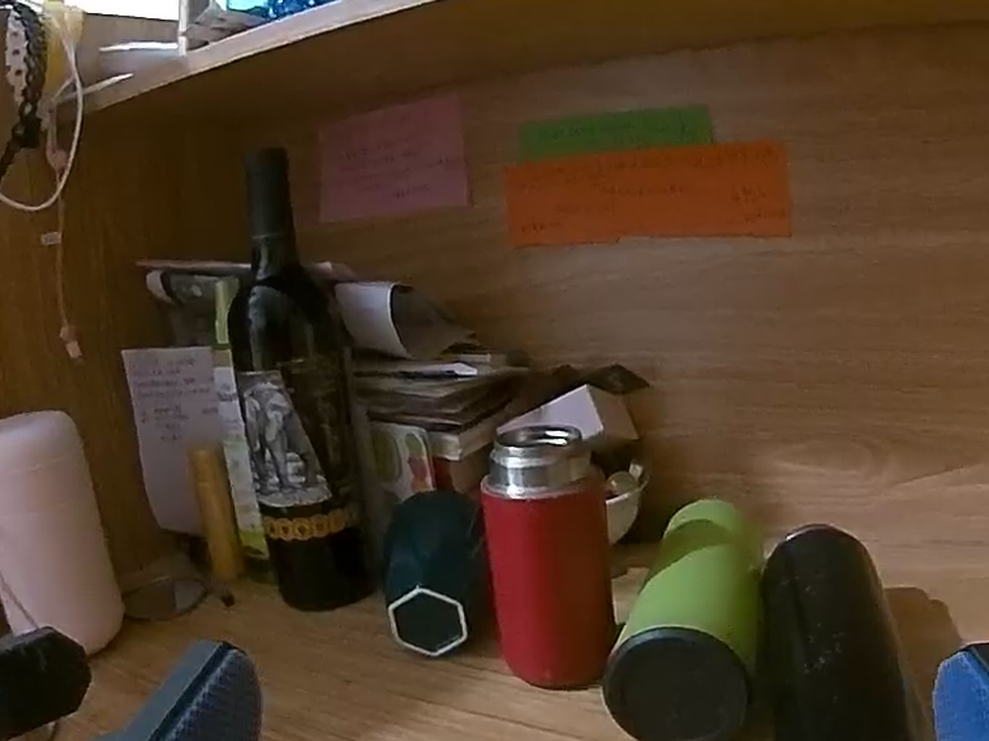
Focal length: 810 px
Operator: If a person has spotted the wine bottle at (286, 330), is looking rightward in the picture the right advice for finding the red cup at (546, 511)? Format: JSON
Robot: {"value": "yes"}
Operator: A point further along the ray from the wine bottle at (286, 330) past the red cup lies on which side of the red cup, left or right? Format: JSON
Robot: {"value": "right"}
